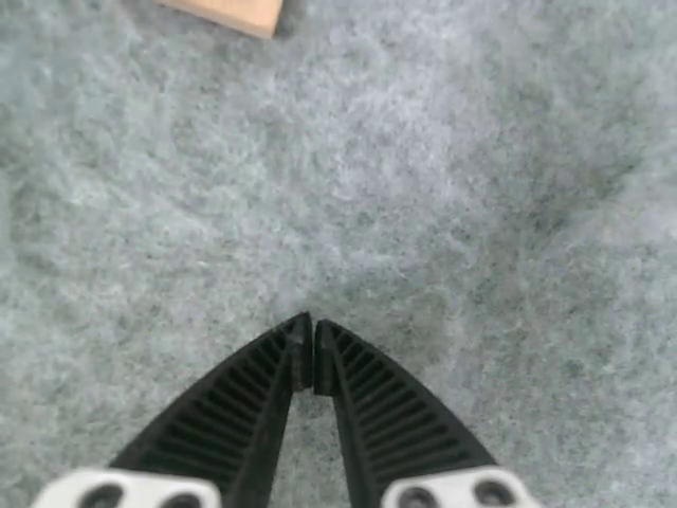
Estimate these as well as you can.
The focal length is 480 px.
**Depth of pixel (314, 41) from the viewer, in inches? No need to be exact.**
around 5 in

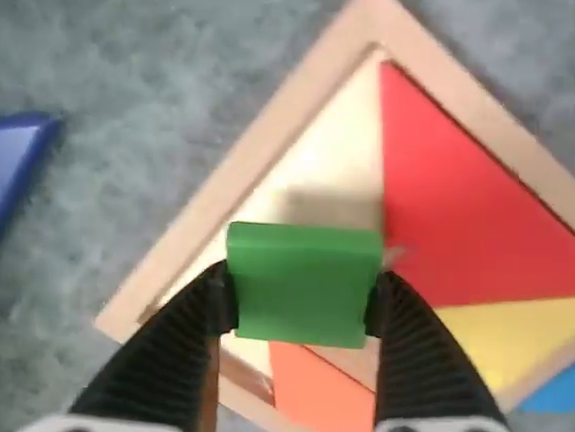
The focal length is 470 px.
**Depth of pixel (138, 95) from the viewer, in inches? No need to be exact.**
around 5 in

